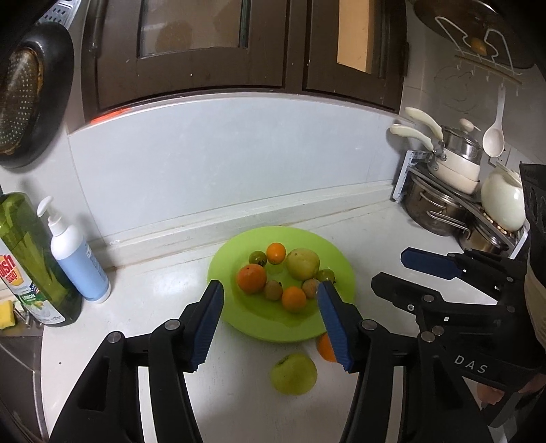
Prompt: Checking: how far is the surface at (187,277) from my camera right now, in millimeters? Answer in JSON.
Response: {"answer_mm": 315}

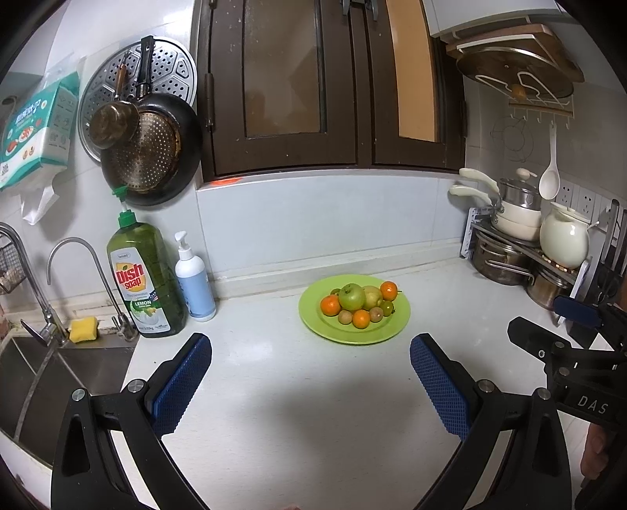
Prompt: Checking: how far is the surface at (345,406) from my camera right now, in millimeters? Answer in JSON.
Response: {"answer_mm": 292}

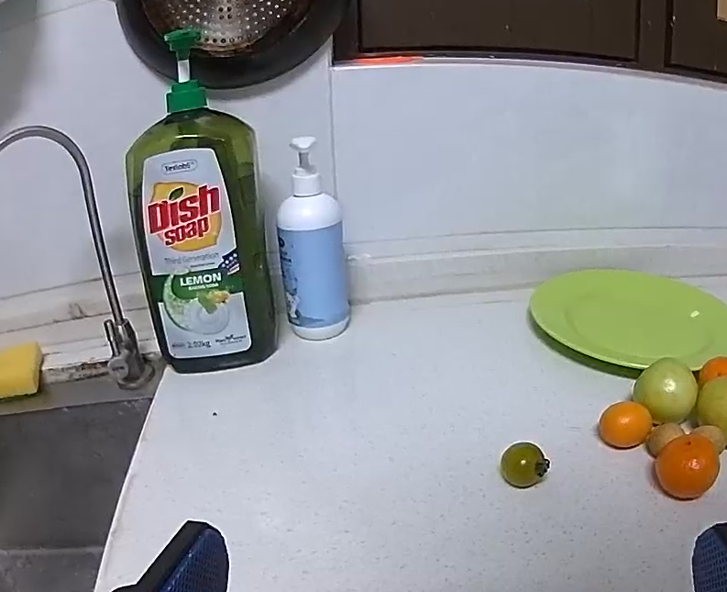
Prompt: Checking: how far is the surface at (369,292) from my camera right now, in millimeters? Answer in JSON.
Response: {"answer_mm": 613}

